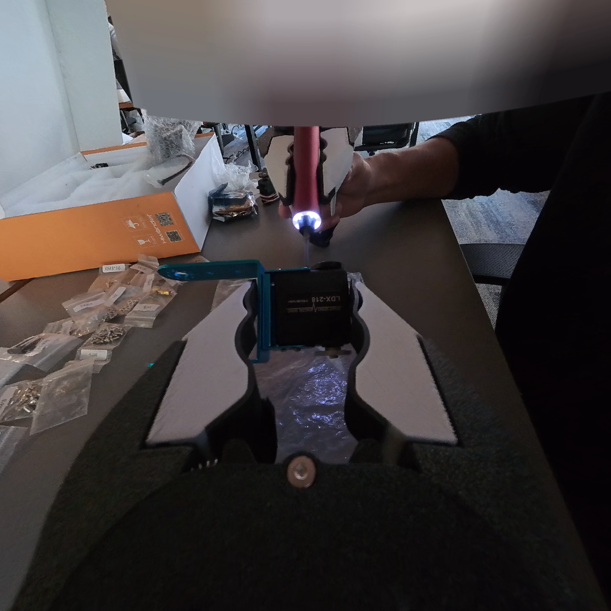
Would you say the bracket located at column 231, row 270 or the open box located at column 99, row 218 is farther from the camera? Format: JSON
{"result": "open box"}

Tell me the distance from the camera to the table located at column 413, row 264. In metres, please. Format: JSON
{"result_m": 0.304}

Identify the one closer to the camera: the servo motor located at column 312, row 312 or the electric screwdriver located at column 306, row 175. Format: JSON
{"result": "servo motor"}

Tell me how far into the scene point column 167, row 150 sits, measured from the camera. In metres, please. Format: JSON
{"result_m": 0.459}

